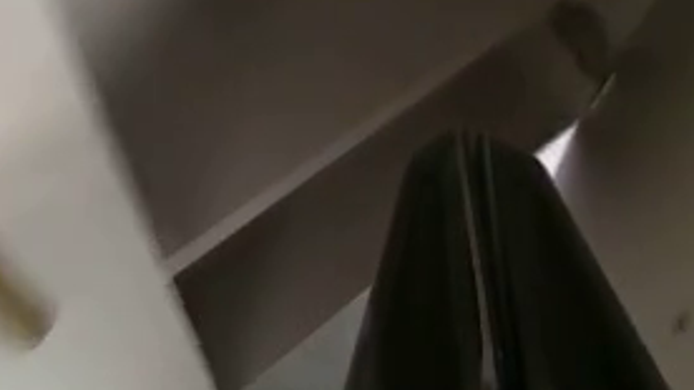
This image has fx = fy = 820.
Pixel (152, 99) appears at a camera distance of 389 millimeters.
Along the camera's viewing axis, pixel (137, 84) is 392 millimeters out.
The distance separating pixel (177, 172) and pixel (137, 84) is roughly 50 millimeters.
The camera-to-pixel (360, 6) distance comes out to 421 millimeters.
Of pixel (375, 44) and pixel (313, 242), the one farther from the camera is pixel (313, 242).
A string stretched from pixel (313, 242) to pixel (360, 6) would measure 296 millimeters.
